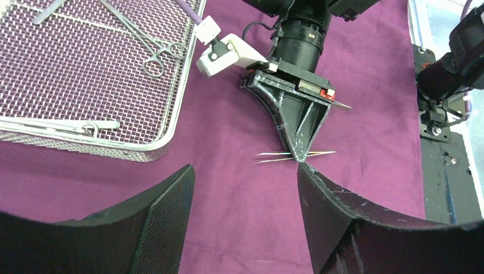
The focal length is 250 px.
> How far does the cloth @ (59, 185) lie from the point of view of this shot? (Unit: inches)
9.8 inches
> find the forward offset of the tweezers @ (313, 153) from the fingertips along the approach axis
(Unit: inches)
4.7 inches
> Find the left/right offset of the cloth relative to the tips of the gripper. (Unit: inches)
Left 7.5 inches
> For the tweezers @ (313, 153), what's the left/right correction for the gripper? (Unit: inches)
Right 3.6 inches
